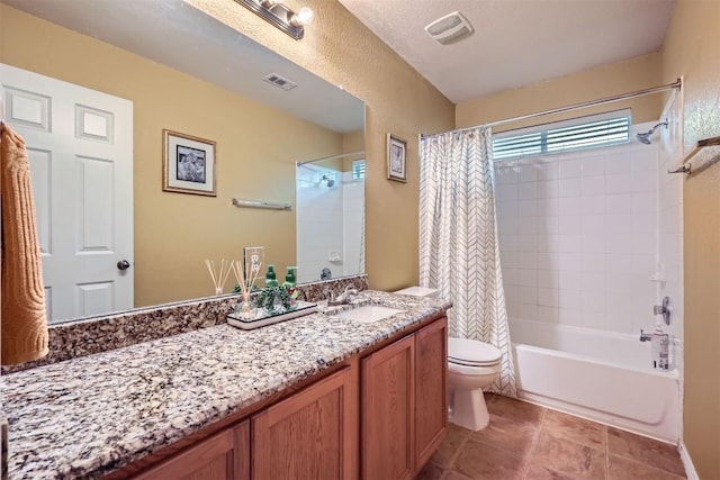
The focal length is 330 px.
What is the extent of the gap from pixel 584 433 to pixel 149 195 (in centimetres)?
249

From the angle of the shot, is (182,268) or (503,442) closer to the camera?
(182,268)

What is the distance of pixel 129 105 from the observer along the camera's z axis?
3.47ft

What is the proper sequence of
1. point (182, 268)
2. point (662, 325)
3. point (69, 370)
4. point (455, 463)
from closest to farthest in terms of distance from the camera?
point (69, 370)
point (182, 268)
point (455, 463)
point (662, 325)

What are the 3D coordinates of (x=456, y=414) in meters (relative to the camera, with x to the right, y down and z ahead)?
(0.59, 1.08, 2.03)

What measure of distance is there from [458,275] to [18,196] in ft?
7.42

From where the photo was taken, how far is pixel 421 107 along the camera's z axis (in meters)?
2.56

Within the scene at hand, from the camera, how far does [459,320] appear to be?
2389 mm

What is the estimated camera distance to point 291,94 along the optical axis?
62.6 inches

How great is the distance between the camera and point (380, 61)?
214 cm

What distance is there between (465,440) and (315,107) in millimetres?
2010

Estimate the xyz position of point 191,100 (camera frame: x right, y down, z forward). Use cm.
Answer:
(-62, -52, 122)

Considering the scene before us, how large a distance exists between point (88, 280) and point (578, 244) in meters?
3.10

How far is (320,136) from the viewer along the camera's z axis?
176cm

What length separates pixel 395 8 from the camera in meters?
1.84

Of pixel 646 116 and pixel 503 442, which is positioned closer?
pixel 503 442

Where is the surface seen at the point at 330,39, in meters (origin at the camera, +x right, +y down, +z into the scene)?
(-0.16, -1.08, 1.78)

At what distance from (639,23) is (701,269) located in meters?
1.53

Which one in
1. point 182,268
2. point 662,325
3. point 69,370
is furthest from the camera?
point 662,325

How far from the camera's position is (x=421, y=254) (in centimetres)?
249

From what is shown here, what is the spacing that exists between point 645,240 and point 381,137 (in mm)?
2083

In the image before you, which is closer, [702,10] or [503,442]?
[702,10]

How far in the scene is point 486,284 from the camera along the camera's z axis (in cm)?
231
